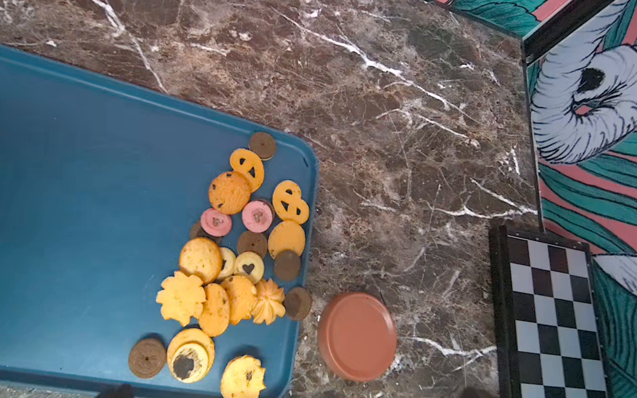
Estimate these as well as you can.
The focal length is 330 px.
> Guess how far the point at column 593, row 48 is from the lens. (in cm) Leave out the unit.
57.5
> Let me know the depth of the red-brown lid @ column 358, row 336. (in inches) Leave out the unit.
13.4
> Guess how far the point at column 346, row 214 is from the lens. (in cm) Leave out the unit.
39.9
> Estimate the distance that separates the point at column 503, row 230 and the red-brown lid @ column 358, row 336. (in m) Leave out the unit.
0.240
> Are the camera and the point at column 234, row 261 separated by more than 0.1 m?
Yes
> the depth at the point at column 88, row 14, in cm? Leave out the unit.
35.7
